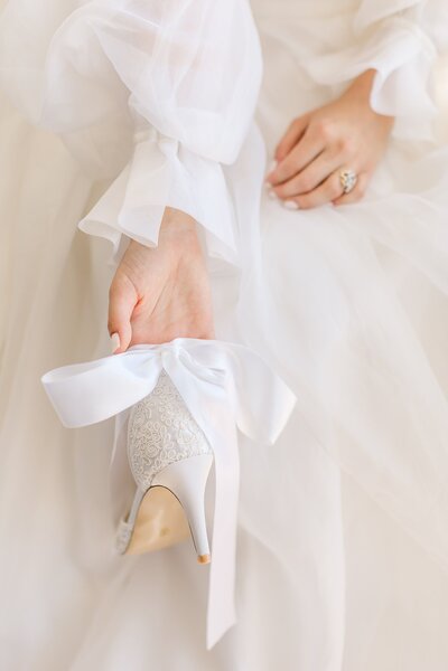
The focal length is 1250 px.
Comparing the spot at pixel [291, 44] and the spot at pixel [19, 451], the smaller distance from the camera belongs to the spot at pixel [19, 451].
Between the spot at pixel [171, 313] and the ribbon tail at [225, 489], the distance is 18.4cm.
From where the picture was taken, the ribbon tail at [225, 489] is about 106.2cm away.
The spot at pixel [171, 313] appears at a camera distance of 115.4cm.
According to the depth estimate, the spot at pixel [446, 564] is 106.7cm from the camera.
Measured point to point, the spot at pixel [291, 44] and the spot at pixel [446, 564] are 60.3cm apart.
